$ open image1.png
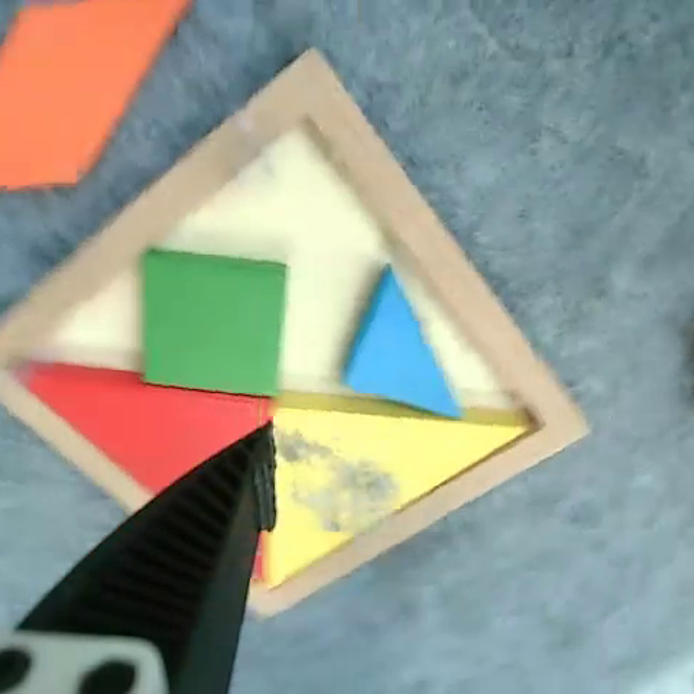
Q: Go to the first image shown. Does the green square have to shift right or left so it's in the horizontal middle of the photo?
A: right
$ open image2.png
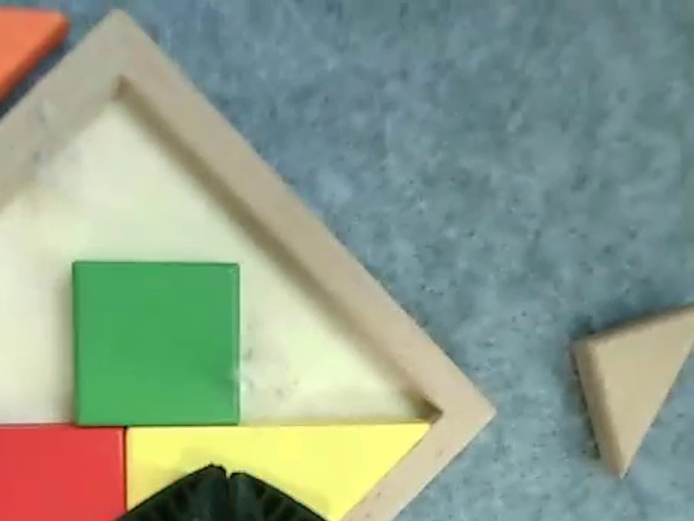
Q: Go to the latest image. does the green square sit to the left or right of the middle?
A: left
